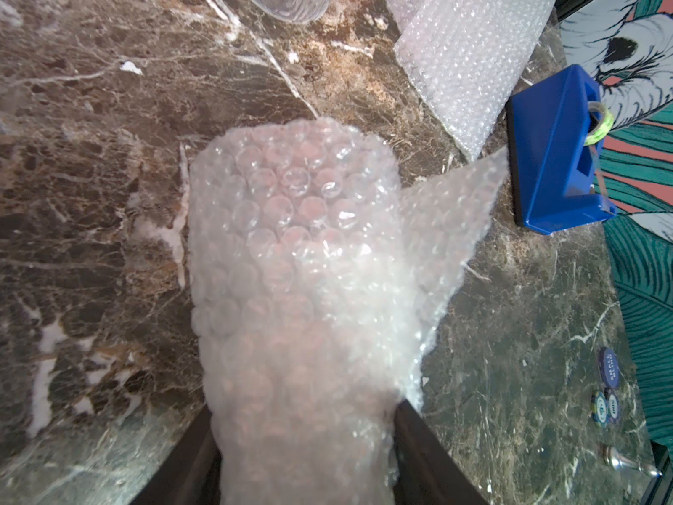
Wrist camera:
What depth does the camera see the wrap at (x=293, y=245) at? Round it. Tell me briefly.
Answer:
It's about 7 centimetres away.
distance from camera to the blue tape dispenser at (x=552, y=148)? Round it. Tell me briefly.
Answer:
The depth is 32 centimetres.
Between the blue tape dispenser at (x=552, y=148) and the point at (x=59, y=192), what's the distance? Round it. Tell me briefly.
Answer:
About 40 centimetres, straight-line.
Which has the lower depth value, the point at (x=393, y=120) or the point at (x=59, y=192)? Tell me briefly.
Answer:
Looks like the point at (x=59, y=192).
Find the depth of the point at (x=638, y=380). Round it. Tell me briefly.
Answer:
Maybe 50 centimetres.
